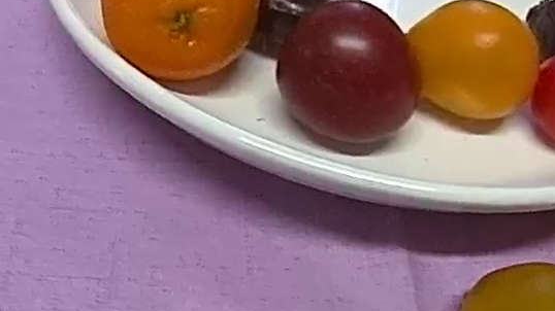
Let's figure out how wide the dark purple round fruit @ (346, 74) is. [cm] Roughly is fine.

4 cm

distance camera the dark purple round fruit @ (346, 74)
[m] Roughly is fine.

0.16 m

